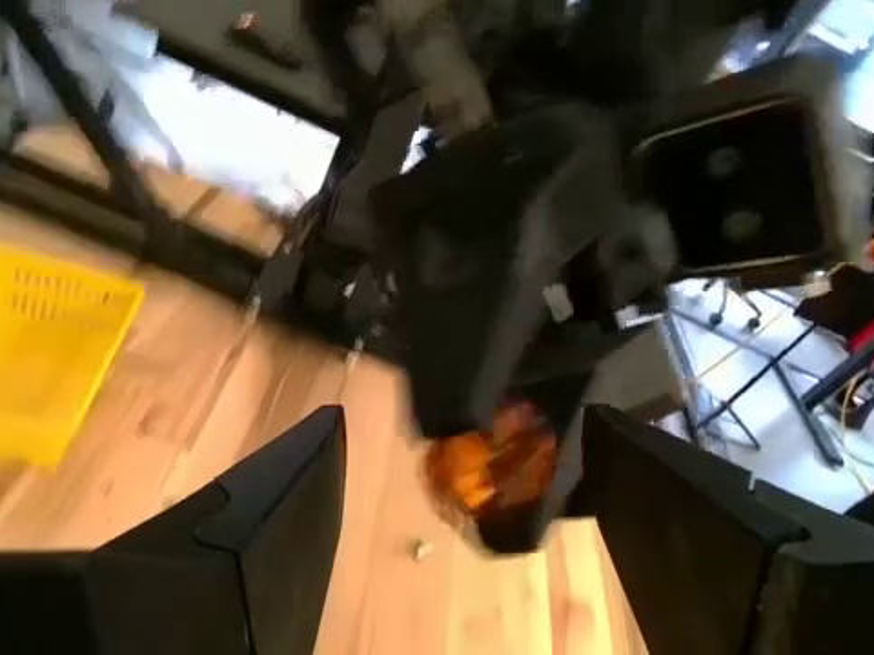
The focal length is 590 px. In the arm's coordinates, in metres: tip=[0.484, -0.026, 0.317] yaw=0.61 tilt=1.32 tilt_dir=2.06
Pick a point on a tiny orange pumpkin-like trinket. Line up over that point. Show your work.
Tiny orange pumpkin-like trinket: at (488, 470)
Where the gripper would land: (474, 426)
Offset right in the image: about 0.004 m
Offset up in the image: about -0.006 m
Image right, in the arm's axes = (cos(yaw), sin(yaw)) = (cos(0.61), sin(0.61)) = (0.820, 0.573)
Image up, in the arm's axes = (-sin(yaw), cos(yaw)) = (-0.573, 0.820)
Move = offset right * image right + offset up * image up = 0.004 * (0.820, 0.573) + (-0.006) * (-0.573, 0.820) = (0.007, -0.003) m
Target = tip + move = (0.484, -0.026) + (0.007, -0.003) = (0.491, -0.029) m
Distance to move = sqrt(0.007^2 + (-0.003)^2) = 0.008 m
Lined up already (within 0.02 m)? 0.008 < 0.02, so yes
